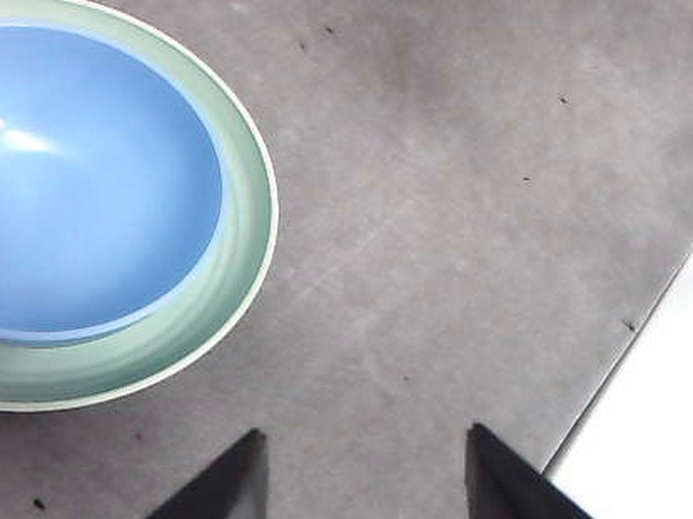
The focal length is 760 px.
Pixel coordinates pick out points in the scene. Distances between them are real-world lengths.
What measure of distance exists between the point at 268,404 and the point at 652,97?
37.1cm

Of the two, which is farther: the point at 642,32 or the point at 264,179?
the point at 642,32

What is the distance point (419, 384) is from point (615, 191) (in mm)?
206

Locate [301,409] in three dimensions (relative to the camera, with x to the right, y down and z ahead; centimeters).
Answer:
(-2.0, 6.8, 34.4)

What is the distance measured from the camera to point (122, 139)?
0.352m

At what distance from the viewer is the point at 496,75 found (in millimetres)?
490

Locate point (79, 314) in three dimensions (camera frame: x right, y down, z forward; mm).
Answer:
(-110, 23, 317)

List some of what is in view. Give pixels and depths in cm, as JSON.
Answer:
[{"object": "plate", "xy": [241, 224], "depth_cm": 34.5}]

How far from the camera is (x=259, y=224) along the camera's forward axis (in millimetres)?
344

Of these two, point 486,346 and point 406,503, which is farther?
point 486,346

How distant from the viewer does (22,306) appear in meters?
0.309

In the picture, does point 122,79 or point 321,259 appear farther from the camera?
point 321,259

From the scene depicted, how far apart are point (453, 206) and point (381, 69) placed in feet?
0.315

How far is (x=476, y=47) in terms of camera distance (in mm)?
495

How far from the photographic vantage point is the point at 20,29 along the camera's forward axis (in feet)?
1.050

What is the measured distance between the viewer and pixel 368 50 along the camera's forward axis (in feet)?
1.498

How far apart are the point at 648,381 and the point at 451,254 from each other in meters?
0.133

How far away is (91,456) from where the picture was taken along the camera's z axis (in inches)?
12.05
